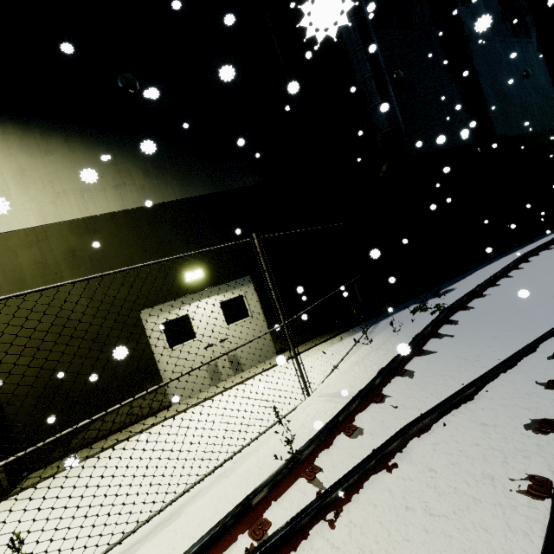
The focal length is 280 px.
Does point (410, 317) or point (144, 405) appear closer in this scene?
point (144, 405)

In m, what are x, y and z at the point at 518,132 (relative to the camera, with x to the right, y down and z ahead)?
(12.41, -7.46, 14.26)

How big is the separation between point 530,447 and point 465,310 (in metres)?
4.19

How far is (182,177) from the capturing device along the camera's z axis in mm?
7496

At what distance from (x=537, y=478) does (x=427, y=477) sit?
80 cm

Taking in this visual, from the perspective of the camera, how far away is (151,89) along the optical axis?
3.20m

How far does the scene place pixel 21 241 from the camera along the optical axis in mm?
6031

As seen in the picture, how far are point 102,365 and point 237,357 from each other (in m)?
3.20

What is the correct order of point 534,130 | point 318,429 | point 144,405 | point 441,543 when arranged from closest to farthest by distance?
point 441,543 → point 318,429 → point 144,405 → point 534,130

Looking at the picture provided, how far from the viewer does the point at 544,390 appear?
3.03 m

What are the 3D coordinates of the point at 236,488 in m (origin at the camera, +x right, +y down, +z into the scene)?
(-0.47, 2.46, 3.22)

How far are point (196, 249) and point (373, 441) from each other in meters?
5.98

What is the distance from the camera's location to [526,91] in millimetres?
15016

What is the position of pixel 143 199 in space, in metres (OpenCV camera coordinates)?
(-3.41, -1.98, 7.07)

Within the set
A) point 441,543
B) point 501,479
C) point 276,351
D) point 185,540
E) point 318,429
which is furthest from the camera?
point 276,351

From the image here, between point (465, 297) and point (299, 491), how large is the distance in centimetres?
584

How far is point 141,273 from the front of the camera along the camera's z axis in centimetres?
688

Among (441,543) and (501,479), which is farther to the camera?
(501,479)

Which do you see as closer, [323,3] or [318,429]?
[323,3]

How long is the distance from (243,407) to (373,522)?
3.74 m

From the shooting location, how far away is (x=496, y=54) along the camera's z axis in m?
14.2

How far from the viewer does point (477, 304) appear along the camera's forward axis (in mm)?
6312

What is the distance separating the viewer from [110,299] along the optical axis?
656 centimetres
